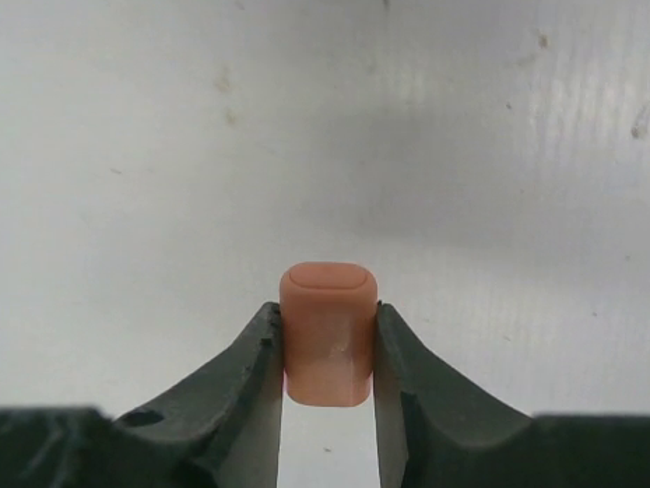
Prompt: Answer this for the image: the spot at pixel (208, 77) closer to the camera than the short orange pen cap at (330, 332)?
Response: nope

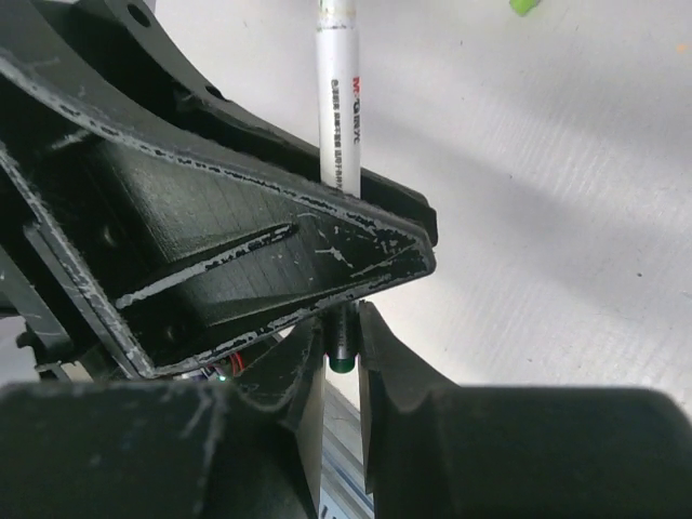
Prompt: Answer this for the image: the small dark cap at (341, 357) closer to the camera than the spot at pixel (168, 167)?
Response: nope

